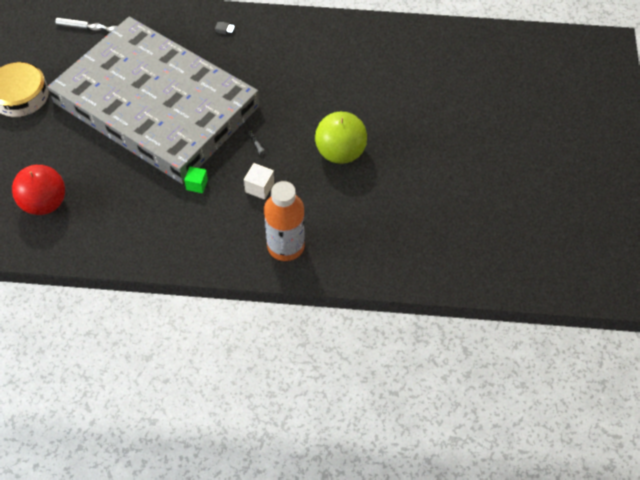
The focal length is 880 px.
distance camera to the can at (21, 89)	4 feet
the point at (208, 451) compared to the box at (155, 98), nearer	the box at (155, 98)
foreground pick, the point at (273, 311) vs the cube at (196, 179)	the cube at (196, 179)
the point at (122, 421) vs the point at (299, 243) farther	the point at (122, 421)
the point at (17, 205) camera distance	4 feet
